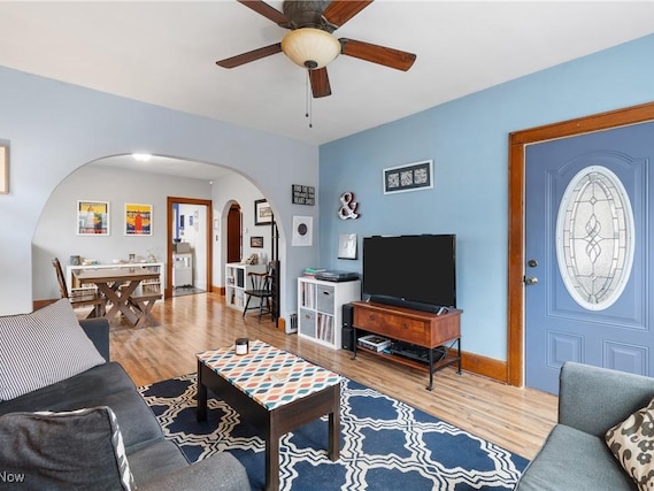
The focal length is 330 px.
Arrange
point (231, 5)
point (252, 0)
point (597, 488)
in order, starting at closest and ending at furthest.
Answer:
point (597, 488)
point (252, 0)
point (231, 5)

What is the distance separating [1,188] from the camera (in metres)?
2.52

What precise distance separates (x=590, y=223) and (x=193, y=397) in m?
3.19

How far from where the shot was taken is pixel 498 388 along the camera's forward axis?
2717 mm

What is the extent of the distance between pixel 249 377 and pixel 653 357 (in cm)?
256

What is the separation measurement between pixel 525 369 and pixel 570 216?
1.26 meters

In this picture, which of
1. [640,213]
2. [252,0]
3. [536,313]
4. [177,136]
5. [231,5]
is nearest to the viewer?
[252,0]

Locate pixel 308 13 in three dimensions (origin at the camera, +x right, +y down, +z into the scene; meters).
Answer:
(-0.10, -1.22, 1.75)

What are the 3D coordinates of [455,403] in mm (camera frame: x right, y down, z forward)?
(956, 1169, 2473)

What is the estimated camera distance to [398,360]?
9.77 feet

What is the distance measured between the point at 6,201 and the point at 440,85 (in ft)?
11.6

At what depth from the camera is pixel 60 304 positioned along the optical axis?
2115mm

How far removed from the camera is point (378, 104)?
3.20 meters

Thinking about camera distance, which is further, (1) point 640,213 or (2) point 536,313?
(2) point 536,313

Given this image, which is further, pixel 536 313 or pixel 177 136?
pixel 177 136

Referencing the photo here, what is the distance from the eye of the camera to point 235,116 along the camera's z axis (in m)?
3.55

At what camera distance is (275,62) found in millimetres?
2449

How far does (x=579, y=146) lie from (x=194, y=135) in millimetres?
3402

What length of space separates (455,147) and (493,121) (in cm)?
37

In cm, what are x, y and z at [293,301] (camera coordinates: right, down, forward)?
(-44, 74, 439)

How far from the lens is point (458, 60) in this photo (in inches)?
95.1

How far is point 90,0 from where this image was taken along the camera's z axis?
1.82 meters

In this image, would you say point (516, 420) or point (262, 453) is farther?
point (516, 420)
